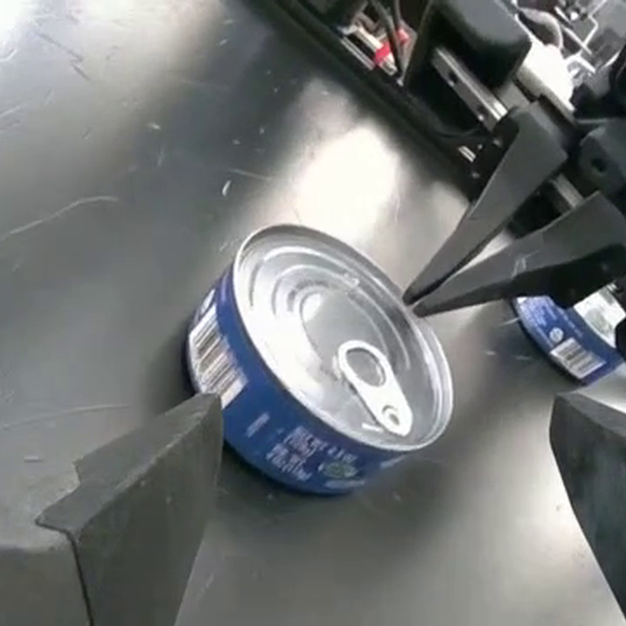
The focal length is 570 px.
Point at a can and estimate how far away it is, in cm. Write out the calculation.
Location: (312, 350)
Endpoints: (231, 264), (392, 465)
Size in pixels = √((392 − 231)² + (465 − 264)²) = 258 px
True size ≈ 7.4 cm
Distance = focal length × true size ÷ size in pixels = 570 × 7.4 ÷ 258 = 16.3 cm
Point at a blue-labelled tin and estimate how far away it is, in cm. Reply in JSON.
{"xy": [571, 332], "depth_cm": 33.4}
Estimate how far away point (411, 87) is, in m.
0.265
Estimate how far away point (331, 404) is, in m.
0.155
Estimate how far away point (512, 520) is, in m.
0.229
